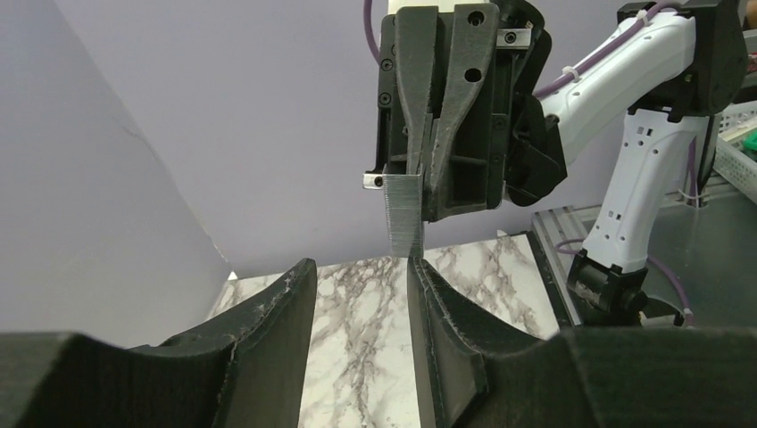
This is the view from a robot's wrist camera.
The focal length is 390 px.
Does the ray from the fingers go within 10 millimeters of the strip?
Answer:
No.
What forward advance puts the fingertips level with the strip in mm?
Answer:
Around 7 millimeters.
